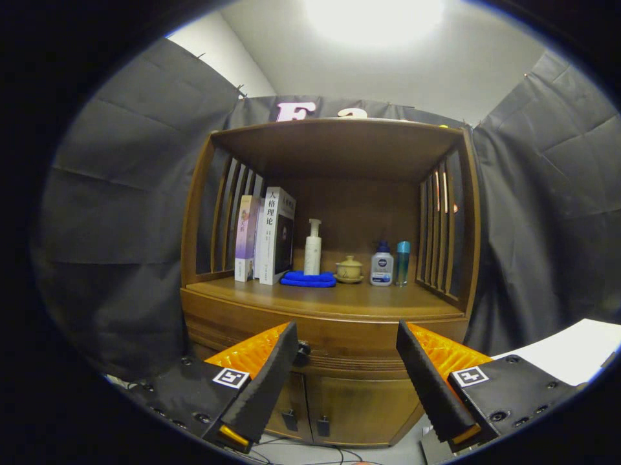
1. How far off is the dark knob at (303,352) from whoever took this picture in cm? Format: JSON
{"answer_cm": 28.0}
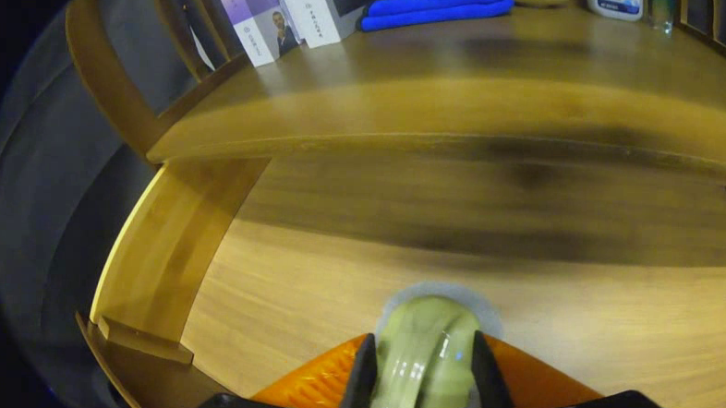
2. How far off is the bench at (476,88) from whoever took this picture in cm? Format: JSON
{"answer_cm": 11.9}
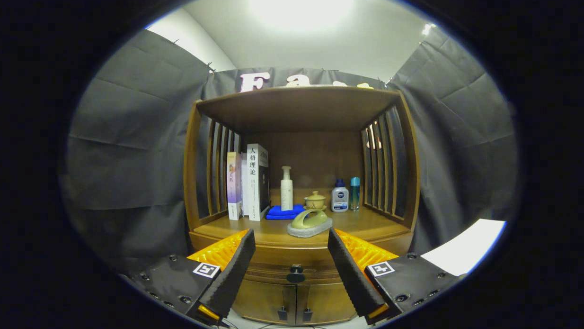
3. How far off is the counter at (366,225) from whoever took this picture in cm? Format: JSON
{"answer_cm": 34.6}
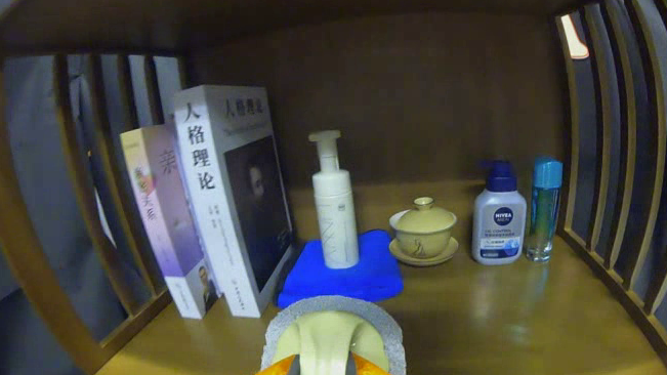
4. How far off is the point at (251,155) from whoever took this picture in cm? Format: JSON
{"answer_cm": 35.3}
